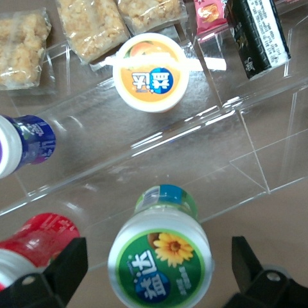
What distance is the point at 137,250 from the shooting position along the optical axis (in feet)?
0.407

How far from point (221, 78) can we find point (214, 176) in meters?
0.179

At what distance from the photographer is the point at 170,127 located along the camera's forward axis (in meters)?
0.345

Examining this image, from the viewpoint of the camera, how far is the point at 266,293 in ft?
0.270

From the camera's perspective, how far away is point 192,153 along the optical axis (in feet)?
0.668

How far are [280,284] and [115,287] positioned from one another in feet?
0.263

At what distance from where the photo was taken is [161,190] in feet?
0.619

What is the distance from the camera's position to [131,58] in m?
0.174

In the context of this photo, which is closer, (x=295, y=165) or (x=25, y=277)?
(x=25, y=277)

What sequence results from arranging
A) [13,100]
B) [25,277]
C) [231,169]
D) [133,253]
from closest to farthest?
[25,277], [133,253], [231,169], [13,100]

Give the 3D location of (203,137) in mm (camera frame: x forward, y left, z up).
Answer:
(202, -41, 14)

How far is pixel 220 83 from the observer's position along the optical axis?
0.330 meters

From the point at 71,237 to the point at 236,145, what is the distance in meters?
0.152

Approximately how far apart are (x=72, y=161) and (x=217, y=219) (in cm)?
22.6

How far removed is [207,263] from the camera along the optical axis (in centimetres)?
12.4

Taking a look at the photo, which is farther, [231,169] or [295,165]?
[295,165]

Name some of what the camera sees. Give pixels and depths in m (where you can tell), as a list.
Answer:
- red-lidded bottle [27, 247]: 0.158 m
- orange-lidded bottle [150, 71]: 0.174 m
- clear acrylic step rack [251, 154]
- green gum [161, 259]: 0.123 m

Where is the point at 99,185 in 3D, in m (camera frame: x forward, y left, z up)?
(0.214, 0.045, -0.027)
